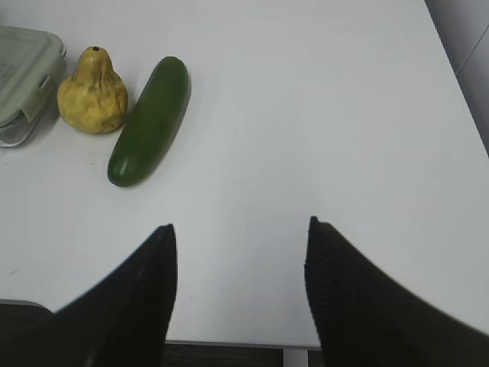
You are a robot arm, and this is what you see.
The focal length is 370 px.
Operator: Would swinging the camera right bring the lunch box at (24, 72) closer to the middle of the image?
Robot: no
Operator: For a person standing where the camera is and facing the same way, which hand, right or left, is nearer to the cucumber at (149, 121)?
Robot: left
